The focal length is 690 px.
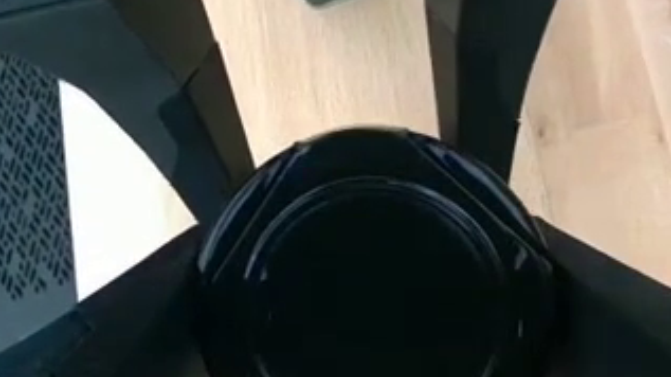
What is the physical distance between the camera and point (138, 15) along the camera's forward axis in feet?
0.360

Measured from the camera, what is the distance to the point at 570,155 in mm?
368

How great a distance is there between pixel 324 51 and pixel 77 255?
138mm

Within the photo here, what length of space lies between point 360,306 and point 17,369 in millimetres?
40

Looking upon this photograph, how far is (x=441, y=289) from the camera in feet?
0.278

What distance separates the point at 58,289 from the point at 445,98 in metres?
0.606

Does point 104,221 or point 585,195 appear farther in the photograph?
point 585,195

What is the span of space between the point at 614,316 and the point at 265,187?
4.2 centimetres

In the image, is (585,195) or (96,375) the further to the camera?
(585,195)

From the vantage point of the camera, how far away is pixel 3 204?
684 millimetres

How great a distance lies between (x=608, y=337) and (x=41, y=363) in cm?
5.9

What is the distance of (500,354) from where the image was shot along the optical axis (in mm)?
85

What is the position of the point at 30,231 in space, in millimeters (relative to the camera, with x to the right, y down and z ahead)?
(-300, 42, 668)

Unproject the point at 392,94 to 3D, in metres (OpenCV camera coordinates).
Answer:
(0.021, -0.035, 0.250)

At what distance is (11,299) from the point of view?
670 millimetres

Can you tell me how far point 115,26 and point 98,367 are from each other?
2.40 inches

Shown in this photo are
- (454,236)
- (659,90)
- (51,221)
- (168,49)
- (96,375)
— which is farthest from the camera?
(51,221)

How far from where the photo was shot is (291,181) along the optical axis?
0.281ft

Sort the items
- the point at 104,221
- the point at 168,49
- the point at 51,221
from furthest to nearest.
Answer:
the point at 51,221
the point at 104,221
the point at 168,49

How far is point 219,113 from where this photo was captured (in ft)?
0.431

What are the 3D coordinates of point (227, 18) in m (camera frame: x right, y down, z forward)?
(-0.044, -0.070, 0.276)

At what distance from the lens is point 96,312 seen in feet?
0.239

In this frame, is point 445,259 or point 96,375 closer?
point 96,375
